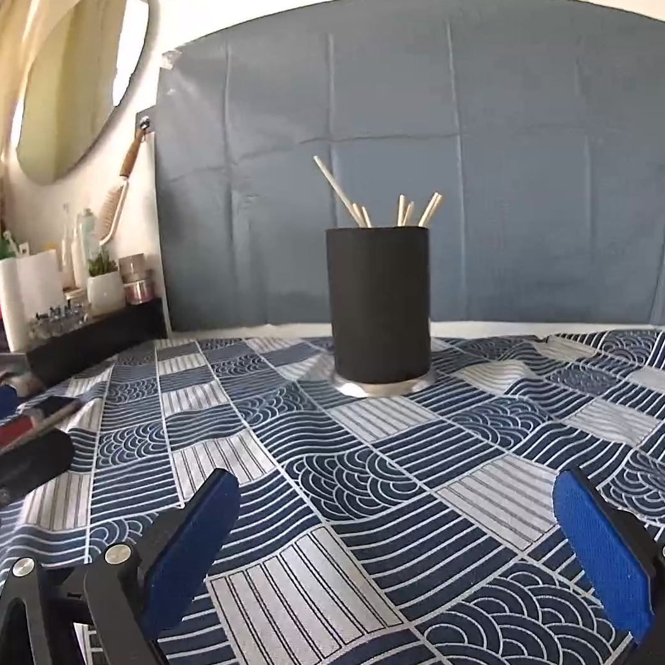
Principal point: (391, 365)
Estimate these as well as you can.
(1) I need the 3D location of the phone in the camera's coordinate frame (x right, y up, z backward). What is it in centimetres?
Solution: (-38.1, -5.4, -33.2)
